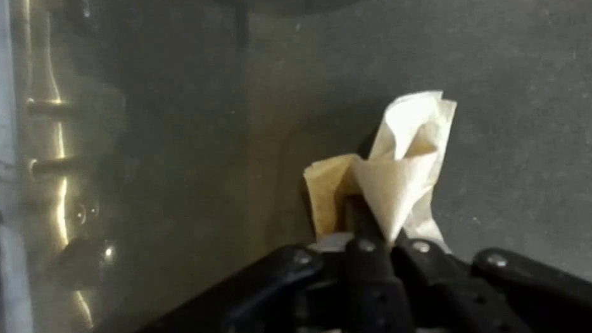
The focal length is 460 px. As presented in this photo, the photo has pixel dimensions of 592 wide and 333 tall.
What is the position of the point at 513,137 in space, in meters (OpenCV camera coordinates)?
(0.076, -0.010, 0.163)

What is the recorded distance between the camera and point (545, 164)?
162 millimetres

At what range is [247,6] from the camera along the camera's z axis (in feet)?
0.587

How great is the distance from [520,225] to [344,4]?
0.331ft

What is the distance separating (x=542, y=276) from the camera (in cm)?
11.4

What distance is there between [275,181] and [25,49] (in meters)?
0.124

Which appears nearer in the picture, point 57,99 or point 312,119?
point 312,119

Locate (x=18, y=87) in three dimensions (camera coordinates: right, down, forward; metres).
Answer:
(-0.122, -0.035, 0.202)

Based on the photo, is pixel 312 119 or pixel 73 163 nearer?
pixel 312 119

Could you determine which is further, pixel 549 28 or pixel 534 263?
pixel 549 28

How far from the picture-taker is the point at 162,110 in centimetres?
18.9

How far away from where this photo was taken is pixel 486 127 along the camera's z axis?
16.5 cm

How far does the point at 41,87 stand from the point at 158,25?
61 mm

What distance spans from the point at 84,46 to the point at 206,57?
0.179 ft

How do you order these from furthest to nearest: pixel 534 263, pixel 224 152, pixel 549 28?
1. pixel 224 152
2. pixel 549 28
3. pixel 534 263

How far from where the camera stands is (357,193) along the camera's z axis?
16.1cm

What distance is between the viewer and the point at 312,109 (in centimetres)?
17.7

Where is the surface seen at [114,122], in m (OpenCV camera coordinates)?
(-0.076, -0.018, 0.194)

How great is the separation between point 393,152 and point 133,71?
112mm

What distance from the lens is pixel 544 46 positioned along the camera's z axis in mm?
159

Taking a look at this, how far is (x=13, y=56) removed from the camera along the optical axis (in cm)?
20.1

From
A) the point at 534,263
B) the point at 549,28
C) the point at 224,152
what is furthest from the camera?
the point at 224,152

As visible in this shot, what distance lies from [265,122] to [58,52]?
96mm
